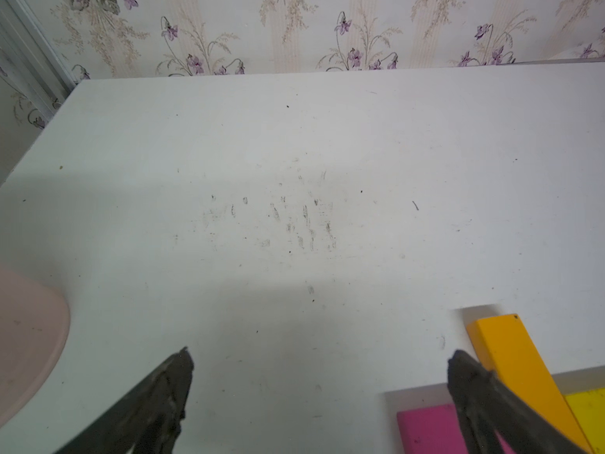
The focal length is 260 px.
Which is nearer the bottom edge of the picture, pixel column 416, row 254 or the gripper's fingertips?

The gripper's fingertips.

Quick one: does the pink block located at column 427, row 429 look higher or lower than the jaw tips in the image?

Lower.

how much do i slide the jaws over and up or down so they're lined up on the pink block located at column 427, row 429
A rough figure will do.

0.06 meters to the right, 0.06 meters down.

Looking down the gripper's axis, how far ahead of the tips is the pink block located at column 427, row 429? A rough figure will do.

0.01 meters.

